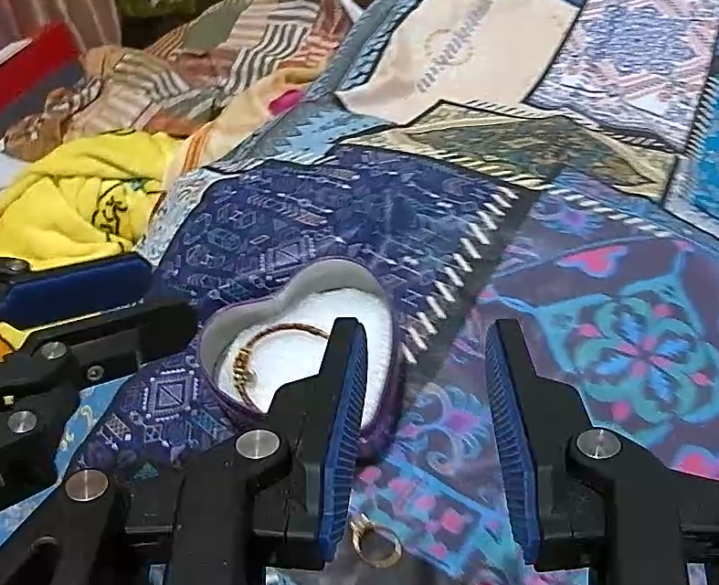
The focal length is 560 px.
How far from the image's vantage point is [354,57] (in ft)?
1.878

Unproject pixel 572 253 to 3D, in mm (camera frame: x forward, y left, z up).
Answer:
(292, -115, 19)

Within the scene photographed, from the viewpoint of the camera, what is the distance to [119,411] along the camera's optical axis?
0.953 feet

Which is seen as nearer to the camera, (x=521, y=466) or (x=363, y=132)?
(x=521, y=466)

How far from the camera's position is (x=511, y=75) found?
21.52 inches

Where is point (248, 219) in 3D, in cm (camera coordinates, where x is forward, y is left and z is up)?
(36.1, 7.3, 4.6)

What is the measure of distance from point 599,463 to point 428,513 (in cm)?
17.9

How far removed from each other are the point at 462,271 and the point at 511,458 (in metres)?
0.222

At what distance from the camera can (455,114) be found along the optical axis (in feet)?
1.668

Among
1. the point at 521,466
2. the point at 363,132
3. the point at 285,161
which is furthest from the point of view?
the point at 363,132

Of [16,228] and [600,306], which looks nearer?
[600,306]

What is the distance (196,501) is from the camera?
7.0 centimetres

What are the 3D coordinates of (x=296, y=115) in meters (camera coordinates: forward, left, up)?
(0.473, 0.057, 0.152)

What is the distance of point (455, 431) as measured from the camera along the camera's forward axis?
26.2cm

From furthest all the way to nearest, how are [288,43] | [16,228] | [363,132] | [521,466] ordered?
[288,43] → [16,228] → [363,132] → [521,466]

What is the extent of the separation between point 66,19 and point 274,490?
1.945 m

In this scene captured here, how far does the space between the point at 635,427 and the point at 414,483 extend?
0.105 m

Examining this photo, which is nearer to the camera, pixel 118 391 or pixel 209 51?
pixel 118 391

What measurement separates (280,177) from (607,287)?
225 mm

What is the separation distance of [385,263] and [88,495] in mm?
263

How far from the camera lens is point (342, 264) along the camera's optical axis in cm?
29.6

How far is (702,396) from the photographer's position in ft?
0.760

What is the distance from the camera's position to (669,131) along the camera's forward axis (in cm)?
47.6
